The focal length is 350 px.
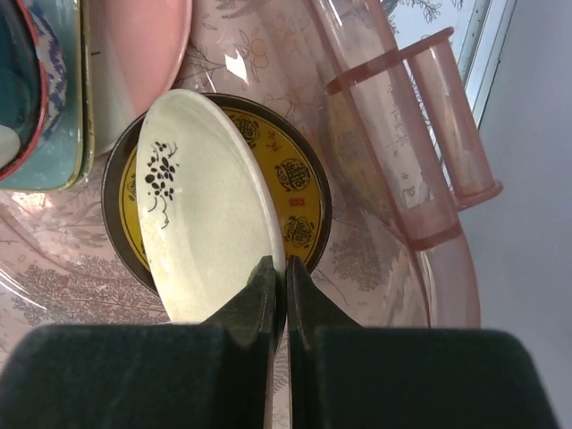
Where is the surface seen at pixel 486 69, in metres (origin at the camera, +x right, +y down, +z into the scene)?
(0.139, -0.104, 0.241)

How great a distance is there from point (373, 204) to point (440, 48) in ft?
0.55

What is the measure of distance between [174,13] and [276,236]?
0.17m

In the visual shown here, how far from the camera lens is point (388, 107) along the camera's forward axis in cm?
7.8

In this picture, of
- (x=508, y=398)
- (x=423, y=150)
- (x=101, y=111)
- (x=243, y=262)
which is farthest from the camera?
(x=101, y=111)

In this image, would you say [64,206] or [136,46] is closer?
[136,46]

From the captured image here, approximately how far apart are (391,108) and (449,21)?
0.589 ft

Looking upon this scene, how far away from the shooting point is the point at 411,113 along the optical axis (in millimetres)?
80

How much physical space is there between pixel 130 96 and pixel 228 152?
0.344 ft

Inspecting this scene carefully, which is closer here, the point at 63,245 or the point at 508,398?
the point at 508,398

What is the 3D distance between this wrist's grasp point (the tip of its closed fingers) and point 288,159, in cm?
9.6

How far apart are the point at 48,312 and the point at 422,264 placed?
0.31 m

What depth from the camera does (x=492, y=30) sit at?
23.2cm

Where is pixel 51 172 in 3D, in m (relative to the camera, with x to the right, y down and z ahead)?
(-0.137, -0.027, 0.203)

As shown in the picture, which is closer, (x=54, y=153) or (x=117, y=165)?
(x=54, y=153)

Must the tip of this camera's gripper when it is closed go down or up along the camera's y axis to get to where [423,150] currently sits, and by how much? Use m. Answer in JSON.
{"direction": "up", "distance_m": 0.035}

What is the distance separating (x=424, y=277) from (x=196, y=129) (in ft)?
0.45

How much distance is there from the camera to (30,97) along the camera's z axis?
145mm

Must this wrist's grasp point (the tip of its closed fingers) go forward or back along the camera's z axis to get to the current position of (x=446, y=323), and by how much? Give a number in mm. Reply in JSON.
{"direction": "back", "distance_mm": 56}

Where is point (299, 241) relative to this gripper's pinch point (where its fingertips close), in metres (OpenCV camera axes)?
(0.011, -0.003, 0.093)

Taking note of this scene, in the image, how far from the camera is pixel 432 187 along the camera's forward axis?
0.08m

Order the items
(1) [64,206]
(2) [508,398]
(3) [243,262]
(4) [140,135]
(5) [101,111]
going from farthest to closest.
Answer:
1. (1) [64,206]
2. (5) [101,111]
3. (4) [140,135]
4. (3) [243,262]
5. (2) [508,398]

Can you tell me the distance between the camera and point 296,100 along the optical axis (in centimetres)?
22.7

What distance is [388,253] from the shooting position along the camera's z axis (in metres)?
0.26

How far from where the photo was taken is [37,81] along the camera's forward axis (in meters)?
0.15

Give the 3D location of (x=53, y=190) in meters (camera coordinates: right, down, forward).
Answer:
(-0.140, -0.017, 0.209)

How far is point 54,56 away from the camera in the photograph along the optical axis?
0.514ft
